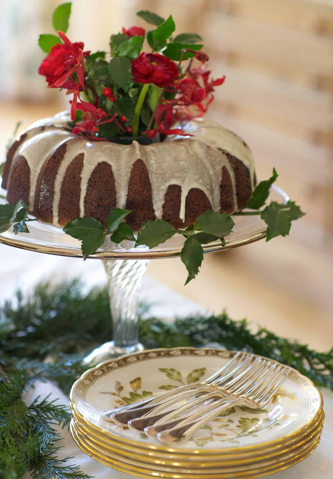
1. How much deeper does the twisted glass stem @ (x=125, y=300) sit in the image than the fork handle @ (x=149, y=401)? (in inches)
7.4 inches
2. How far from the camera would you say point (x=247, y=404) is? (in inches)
27.6 inches
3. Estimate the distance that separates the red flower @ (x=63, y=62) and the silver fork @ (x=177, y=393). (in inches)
12.2 inches
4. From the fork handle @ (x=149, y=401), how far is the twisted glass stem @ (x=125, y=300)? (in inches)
7.9 inches
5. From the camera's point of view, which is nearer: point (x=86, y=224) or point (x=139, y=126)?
point (x=86, y=224)
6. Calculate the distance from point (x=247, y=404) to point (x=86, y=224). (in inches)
8.0 inches
